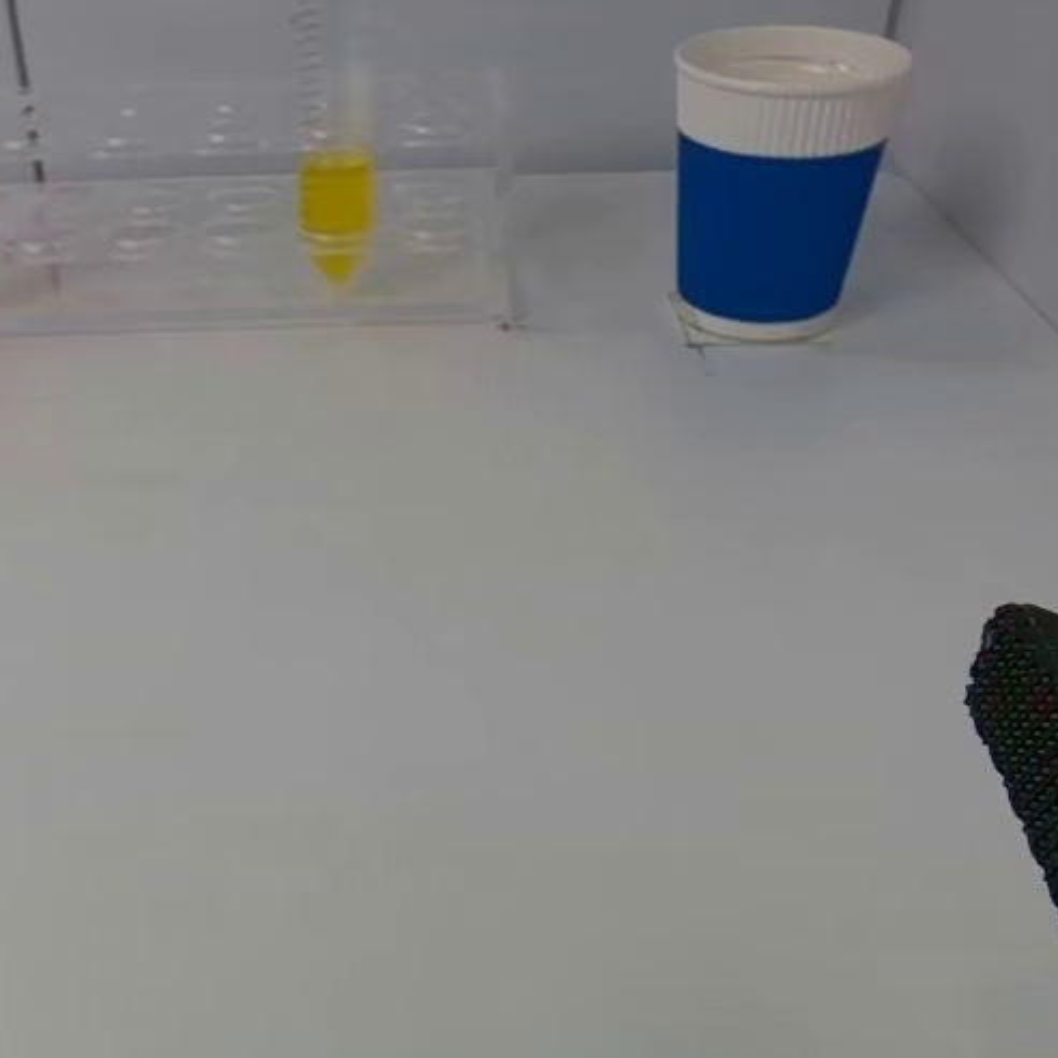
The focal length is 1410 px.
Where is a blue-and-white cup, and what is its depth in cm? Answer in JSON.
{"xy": [790, 87], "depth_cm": 44.3}
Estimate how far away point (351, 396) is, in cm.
48.2
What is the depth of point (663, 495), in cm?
42.3
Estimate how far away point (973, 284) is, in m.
0.540
